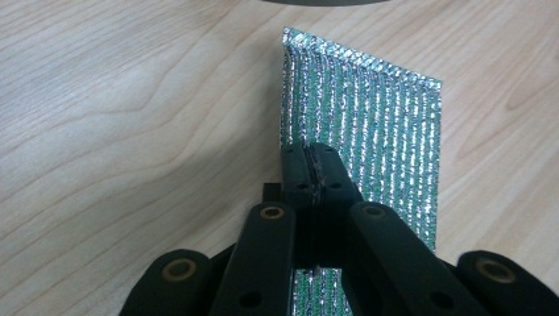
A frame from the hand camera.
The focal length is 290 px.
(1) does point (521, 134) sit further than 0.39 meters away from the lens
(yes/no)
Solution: No.
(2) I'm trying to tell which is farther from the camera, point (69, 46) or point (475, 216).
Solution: Point (475, 216).
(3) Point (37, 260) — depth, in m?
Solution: Approx. 0.107 meters.
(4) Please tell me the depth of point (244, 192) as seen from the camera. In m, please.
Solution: Approx. 0.129 meters.
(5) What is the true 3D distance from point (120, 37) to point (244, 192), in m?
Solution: Approx. 0.083 meters.
